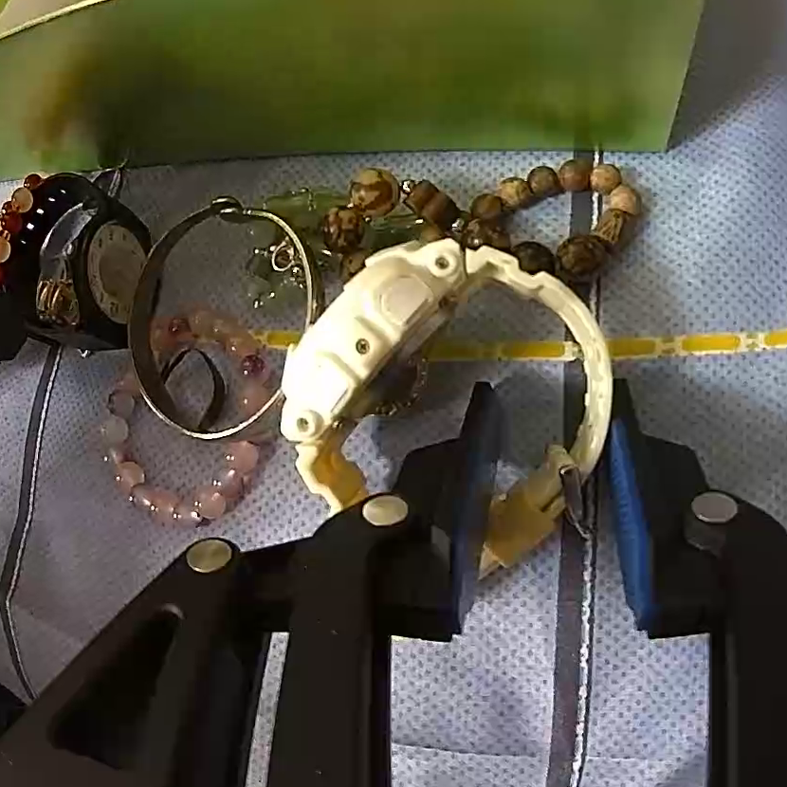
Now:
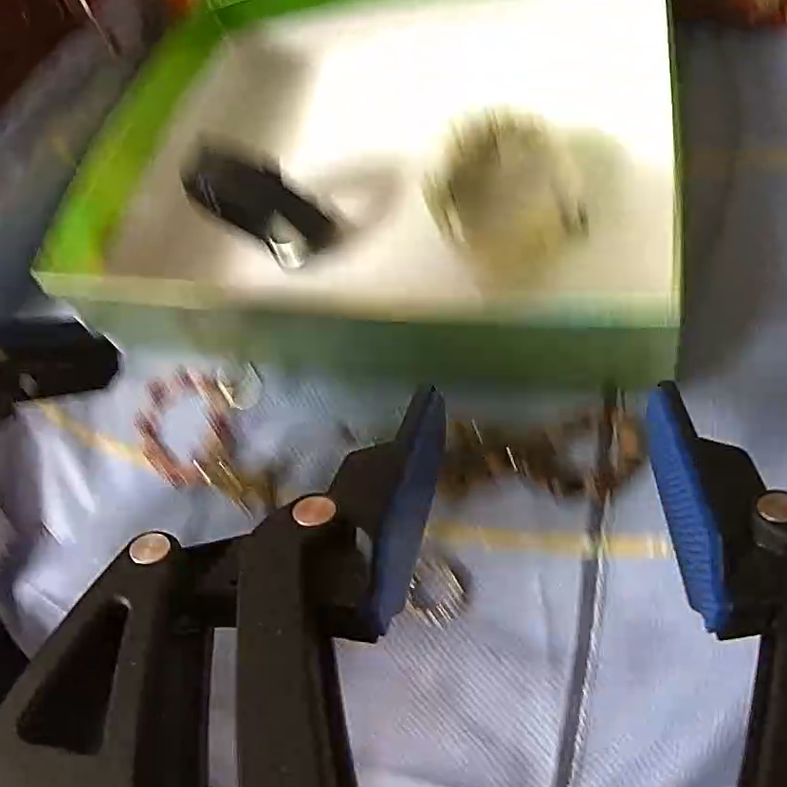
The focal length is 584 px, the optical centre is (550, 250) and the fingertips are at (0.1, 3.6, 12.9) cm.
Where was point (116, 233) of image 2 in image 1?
out of view
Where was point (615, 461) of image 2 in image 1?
[600, 228]
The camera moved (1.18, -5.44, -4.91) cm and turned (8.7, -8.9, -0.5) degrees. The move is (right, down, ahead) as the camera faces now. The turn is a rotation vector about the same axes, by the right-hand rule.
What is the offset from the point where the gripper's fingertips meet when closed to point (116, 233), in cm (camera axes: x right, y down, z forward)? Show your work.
Same point in image 1: out of view, so can't triangulate
Estimated depth ≈ 23.9 cm
Right of the camera ≈ -22.3 cm
Down from the camera ≈ -0.8 cm
Offset = (right, down, depth) − fingertips = (-22.3, -0.8, 23.9) − (0.1, 3.6, 12.9) = (-22.4, -4.4, 11.0) cm
Between the fingers? no
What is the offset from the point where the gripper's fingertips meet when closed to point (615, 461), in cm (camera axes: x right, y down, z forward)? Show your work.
Same point in image 1: (600, 228)
Lens distortion: too large to triangulate
Estimated depth ≈ 18.8 cm
Right of the camera ≈ 2.2 cm
Down from the camera ≈ 7.2 cm
Offset = (right, down, depth) − fingertips = (2.2, 7.2, 18.8) − (0.1, 3.6, 12.9) = (2.1, 3.6, 5.9) cm
Between the fingers? no
